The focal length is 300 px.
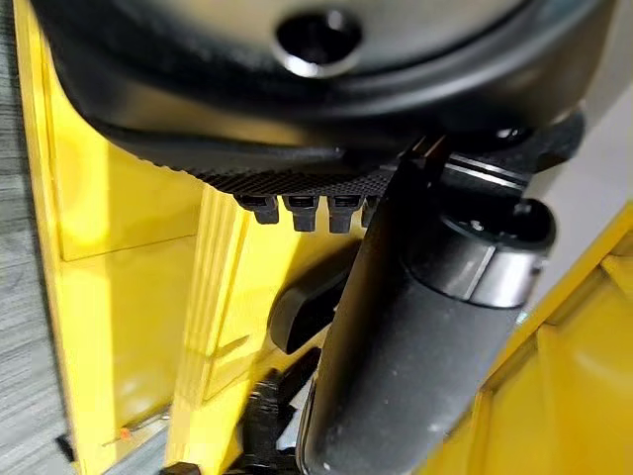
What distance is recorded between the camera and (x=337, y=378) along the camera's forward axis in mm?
92

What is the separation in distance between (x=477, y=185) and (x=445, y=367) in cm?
4.5

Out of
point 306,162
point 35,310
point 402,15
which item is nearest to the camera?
point 402,15

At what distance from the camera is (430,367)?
78 mm

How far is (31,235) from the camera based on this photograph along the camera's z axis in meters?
0.666

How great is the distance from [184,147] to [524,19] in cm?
6.3

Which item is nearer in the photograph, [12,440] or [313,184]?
[313,184]

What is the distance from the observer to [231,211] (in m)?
0.316

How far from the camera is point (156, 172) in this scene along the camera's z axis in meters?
0.608

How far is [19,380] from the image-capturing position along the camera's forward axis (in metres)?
0.808

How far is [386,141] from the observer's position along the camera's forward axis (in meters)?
0.061

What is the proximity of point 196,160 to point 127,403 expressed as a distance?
1.142 metres

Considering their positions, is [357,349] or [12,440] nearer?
[357,349]

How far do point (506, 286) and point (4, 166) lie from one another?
85.6cm

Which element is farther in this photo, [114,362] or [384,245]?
[114,362]

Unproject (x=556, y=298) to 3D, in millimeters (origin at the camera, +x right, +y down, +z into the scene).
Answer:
(402, 85, 537)

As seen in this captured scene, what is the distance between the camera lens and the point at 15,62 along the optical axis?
1.646 ft

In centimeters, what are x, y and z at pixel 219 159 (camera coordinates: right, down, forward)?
(-2.6, -2.1, 6.8)

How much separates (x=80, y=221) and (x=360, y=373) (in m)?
0.655

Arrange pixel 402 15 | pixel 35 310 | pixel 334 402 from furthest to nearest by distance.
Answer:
pixel 35 310
pixel 334 402
pixel 402 15

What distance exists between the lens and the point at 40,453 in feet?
3.256

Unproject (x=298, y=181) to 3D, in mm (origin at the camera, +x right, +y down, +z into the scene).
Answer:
(-9, -20, 86)

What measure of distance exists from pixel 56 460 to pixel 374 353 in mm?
1605
